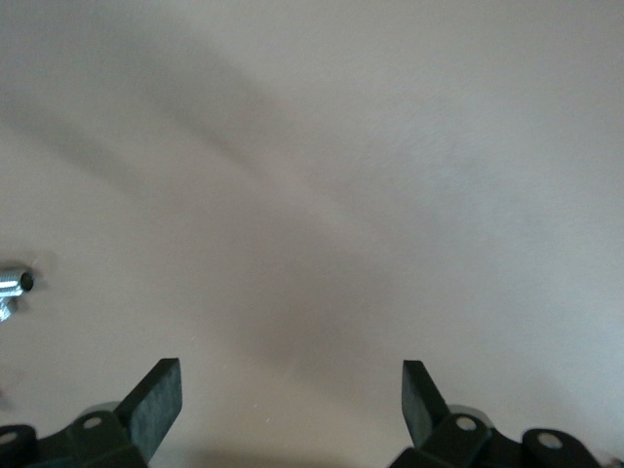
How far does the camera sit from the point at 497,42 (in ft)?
0.744

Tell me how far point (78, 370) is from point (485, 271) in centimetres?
35.6

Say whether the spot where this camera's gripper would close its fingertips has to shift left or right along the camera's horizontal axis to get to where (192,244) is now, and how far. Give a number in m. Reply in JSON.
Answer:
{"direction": "left", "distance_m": 0.079}

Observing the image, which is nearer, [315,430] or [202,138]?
[202,138]

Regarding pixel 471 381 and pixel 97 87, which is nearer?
pixel 97 87

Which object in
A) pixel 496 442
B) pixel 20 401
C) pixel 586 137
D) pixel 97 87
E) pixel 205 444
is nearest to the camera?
pixel 496 442

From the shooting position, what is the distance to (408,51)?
22.5 centimetres

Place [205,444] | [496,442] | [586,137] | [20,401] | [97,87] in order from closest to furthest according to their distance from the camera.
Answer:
[496,442] → [97,87] → [586,137] → [20,401] → [205,444]

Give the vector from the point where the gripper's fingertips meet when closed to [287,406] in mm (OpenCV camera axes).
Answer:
(-17, 102, 205)

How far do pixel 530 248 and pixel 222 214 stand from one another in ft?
0.796

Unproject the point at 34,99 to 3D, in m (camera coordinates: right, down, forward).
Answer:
(-0.164, -0.081, 0.220)

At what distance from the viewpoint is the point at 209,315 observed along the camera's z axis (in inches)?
12.10

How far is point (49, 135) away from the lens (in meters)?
0.230

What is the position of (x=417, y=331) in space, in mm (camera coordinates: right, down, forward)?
(91, 83, 336)

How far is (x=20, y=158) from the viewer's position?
0.770 feet

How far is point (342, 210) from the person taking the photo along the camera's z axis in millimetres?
272

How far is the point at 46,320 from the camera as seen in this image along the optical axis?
0.972 feet

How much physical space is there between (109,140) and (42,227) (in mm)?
84

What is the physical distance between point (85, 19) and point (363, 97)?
0.527 feet

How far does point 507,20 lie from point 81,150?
0.891ft

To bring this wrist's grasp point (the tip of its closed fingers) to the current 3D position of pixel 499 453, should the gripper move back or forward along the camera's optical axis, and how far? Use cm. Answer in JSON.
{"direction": "back", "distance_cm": 6.5}

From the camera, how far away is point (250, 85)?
226mm

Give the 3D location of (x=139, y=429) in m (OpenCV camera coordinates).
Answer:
(-0.055, 0.060, 0.117)

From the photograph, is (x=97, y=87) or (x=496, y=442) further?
(x=97, y=87)

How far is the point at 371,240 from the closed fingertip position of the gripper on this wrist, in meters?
0.146

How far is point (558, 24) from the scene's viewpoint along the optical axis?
0.739 feet

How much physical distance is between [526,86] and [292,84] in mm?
149
